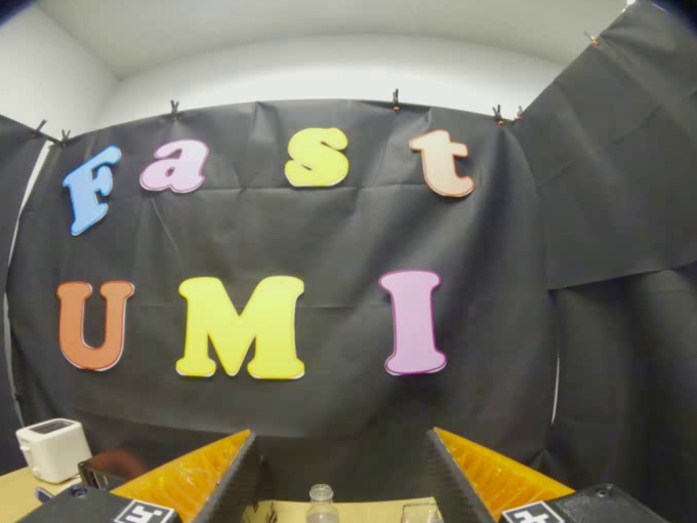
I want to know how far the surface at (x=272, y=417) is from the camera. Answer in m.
0.736 meters
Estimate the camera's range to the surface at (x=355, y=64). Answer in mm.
1323 millimeters
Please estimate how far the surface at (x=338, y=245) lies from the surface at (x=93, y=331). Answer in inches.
30.8 inches
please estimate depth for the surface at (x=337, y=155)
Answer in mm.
978 millimeters
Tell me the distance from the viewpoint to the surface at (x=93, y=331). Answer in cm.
73.8 centimeters
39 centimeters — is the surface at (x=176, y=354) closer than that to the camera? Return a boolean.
False
